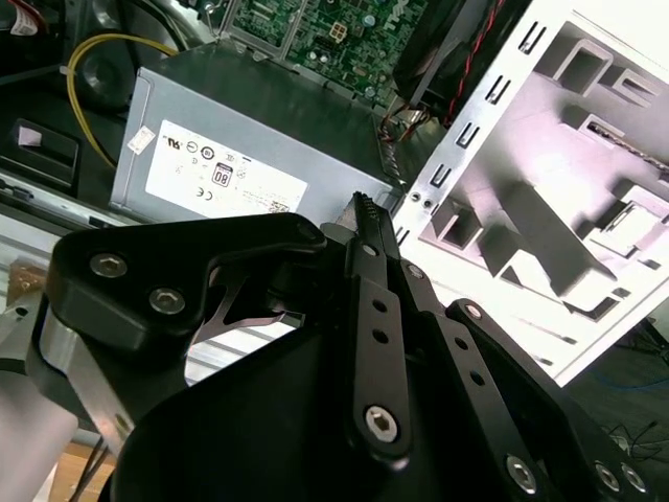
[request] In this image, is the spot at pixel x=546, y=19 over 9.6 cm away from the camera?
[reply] Yes
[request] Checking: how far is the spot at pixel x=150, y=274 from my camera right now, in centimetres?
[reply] About 8 cm
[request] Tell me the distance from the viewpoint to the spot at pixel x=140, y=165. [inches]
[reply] About 8 in
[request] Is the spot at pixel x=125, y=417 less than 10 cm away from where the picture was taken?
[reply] Yes
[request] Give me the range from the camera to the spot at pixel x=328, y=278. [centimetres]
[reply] About 12 cm
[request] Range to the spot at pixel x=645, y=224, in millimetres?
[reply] About 375 mm
